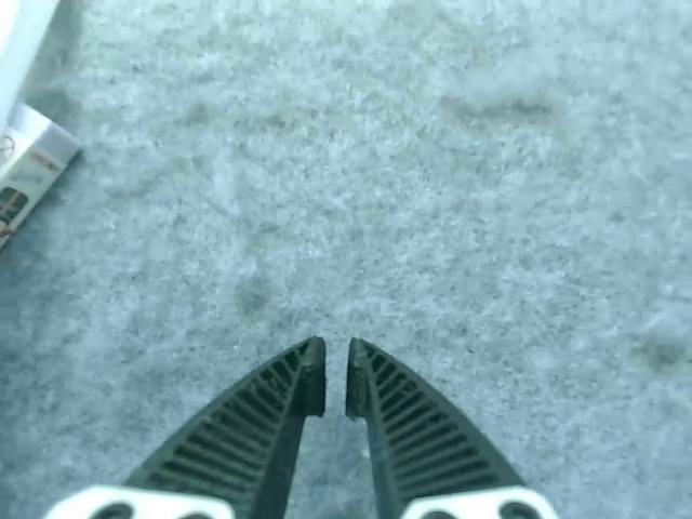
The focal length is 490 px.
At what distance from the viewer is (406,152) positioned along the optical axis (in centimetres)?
15.2

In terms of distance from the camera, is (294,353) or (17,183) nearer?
(294,353)

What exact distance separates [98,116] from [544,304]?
15.2 cm

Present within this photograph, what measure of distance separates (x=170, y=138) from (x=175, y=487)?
0.368 feet

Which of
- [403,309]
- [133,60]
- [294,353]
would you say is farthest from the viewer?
[133,60]

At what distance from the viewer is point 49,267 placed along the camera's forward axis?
14.9 cm

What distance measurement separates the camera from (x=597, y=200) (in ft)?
0.476

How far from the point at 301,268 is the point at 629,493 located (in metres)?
0.105

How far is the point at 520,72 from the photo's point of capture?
0.515 ft

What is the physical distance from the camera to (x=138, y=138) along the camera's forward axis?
6.18 inches

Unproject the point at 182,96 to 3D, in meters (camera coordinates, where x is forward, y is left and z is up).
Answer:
(0.160, 0.058, 0.053)

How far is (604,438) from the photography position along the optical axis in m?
0.128

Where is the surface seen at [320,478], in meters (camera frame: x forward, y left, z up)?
(0.131, 0.010, -0.058)

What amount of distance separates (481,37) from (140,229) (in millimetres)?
126

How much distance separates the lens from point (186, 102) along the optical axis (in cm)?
15.9

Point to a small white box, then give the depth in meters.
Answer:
(27, 162), 0.146 meters

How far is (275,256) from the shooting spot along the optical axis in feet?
0.477

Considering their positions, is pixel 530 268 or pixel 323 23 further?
pixel 323 23
